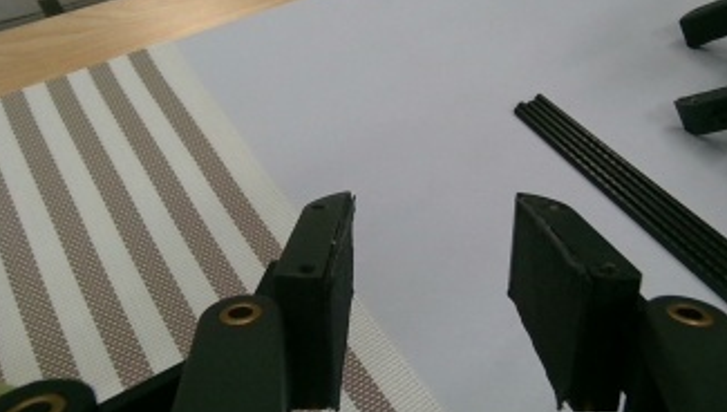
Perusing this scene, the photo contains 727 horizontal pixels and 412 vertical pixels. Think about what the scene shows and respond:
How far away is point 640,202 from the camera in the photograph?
0.786 feet

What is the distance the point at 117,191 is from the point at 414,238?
0.14 metres

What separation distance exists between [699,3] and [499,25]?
0.17 m

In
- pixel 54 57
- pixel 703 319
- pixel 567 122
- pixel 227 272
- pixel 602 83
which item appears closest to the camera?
pixel 703 319

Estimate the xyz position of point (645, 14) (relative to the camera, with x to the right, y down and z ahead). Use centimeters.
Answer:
(20.5, -13.9, 33.8)

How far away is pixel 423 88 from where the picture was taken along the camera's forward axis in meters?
0.29

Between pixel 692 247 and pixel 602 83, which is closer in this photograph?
pixel 692 247

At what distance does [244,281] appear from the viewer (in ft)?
0.70

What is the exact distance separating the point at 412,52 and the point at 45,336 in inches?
9.46

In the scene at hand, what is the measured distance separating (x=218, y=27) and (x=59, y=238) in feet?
0.53

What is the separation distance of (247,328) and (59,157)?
0.756 ft

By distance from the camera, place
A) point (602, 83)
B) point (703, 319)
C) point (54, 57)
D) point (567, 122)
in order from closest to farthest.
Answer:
point (703, 319)
point (567, 122)
point (602, 83)
point (54, 57)

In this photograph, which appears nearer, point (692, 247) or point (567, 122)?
point (692, 247)

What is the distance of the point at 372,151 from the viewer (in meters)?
0.26

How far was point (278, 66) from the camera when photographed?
0.961 ft

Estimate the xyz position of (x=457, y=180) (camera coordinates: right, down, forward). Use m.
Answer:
(0.049, -0.013, 0.248)

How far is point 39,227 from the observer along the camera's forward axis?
22.7cm

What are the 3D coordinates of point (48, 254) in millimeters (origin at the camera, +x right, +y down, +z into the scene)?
(-138, 21, 220)

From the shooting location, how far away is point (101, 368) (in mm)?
193

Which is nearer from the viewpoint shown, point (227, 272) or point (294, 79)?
point (227, 272)

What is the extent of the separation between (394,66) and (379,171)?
0.08 meters

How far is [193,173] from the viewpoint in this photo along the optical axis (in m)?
0.25

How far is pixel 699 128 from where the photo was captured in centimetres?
26.4
